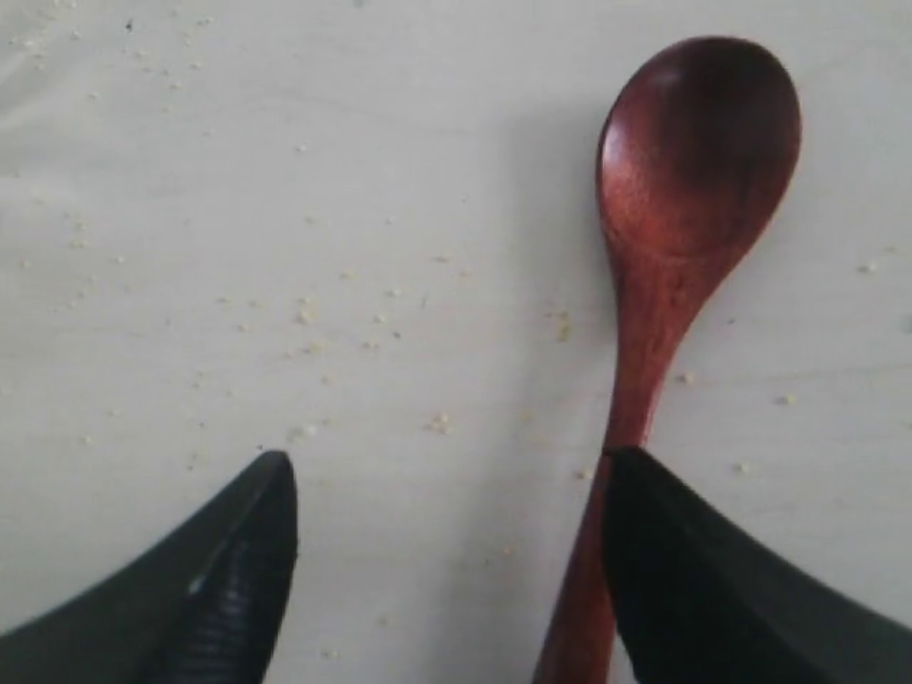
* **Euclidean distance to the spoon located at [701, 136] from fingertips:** 10.2 cm
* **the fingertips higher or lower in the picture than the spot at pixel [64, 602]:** higher
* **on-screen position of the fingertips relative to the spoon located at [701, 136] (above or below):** below
